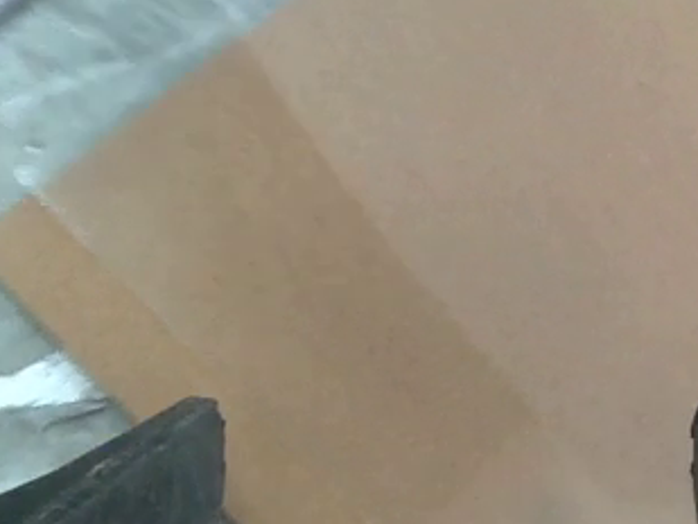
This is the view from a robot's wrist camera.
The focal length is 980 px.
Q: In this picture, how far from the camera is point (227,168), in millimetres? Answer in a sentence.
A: From where the picture was taken, point (227,168) is about 201 millimetres away.
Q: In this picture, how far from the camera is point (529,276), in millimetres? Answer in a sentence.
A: From where the picture was taken, point (529,276) is about 212 millimetres away.
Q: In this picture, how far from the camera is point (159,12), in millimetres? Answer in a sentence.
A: From where the picture was taken, point (159,12) is about 203 millimetres away.
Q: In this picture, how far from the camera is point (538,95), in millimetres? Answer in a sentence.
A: From where the picture was taken, point (538,95) is about 221 millimetres away.
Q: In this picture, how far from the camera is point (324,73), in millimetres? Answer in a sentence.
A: From where the picture was taken, point (324,73) is about 209 millimetres away.
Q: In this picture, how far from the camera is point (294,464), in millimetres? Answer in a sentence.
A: From where the picture was taken, point (294,464) is about 194 millimetres away.
